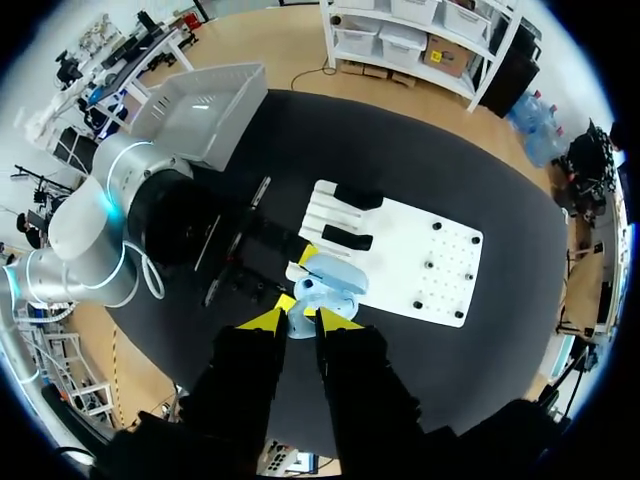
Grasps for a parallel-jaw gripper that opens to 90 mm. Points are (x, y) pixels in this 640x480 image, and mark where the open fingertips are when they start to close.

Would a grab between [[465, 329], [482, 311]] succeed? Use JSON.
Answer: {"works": false, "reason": "misses"}

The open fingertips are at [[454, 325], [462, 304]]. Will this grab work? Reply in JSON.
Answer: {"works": true}

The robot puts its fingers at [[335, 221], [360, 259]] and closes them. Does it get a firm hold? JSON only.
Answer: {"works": false, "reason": "slips"}

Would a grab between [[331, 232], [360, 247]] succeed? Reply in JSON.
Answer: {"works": false, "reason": "too_narrow"}

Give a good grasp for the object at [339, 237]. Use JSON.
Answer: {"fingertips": [[341, 254], [350, 225]]}

